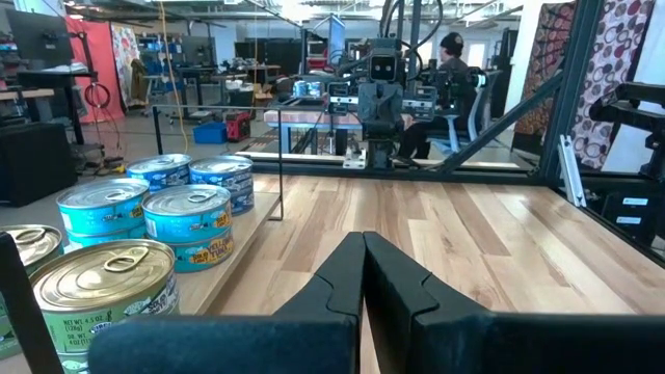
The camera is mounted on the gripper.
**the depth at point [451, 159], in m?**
About 0.732 metres

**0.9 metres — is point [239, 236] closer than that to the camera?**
Yes

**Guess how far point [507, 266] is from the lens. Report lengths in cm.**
About 43.3 centimetres

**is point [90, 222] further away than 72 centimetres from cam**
No

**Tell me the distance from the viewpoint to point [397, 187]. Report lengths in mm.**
About 711 millimetres

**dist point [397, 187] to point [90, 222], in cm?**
About 53.5 centimetres

